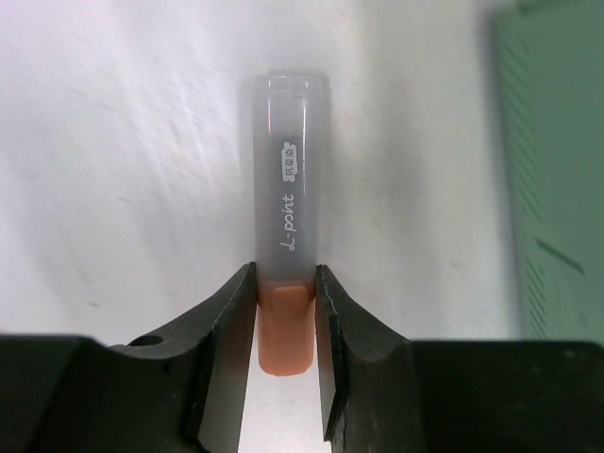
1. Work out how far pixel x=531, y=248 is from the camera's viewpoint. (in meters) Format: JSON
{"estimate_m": 0.147}
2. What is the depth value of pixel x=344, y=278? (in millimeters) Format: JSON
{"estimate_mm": 163}
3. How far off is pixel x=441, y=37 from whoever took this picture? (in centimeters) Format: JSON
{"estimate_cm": 12.8}
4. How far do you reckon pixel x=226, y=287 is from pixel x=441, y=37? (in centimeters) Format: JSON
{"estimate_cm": 11.2}
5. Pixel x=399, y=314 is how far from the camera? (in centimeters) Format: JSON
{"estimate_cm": 17.0}
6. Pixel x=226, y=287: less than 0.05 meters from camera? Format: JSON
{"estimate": false}
